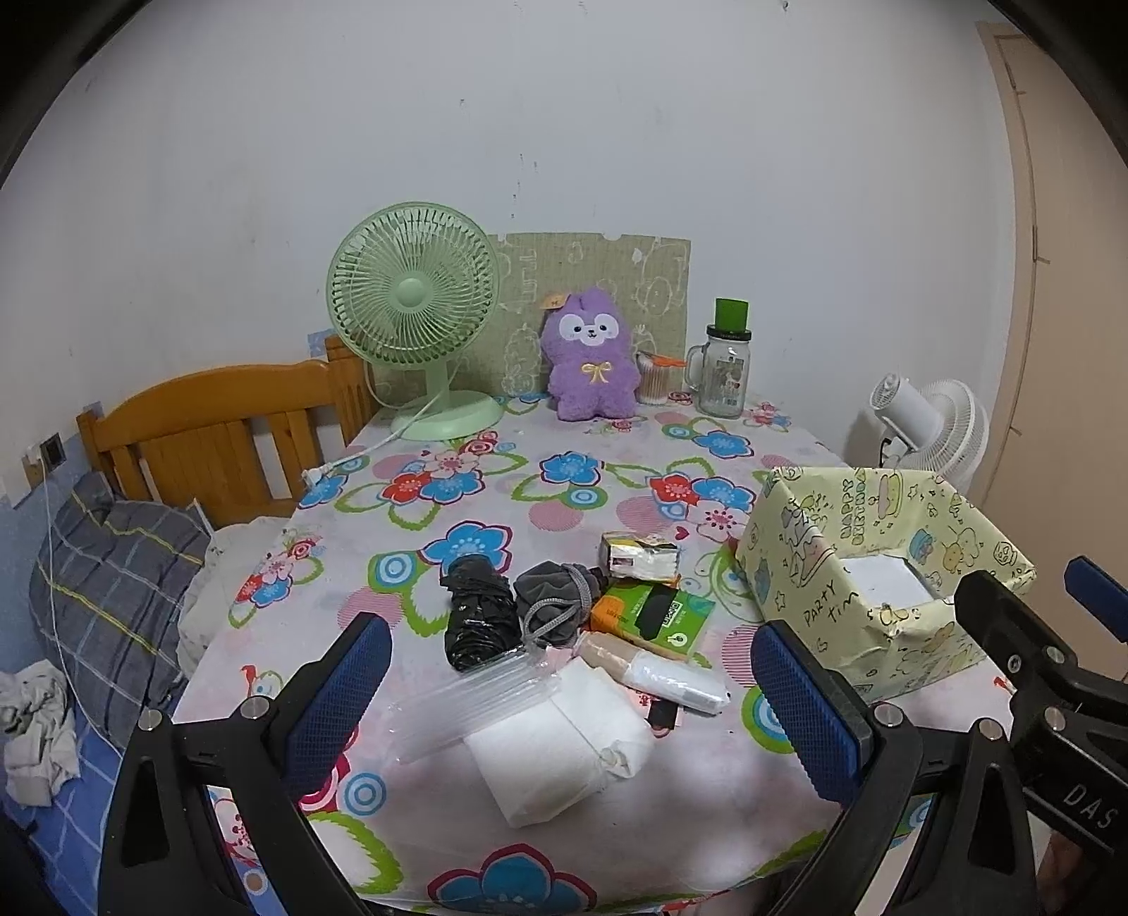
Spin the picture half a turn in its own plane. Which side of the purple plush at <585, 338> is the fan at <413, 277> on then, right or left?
Right.
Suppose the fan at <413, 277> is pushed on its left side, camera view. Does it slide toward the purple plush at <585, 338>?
Yes.
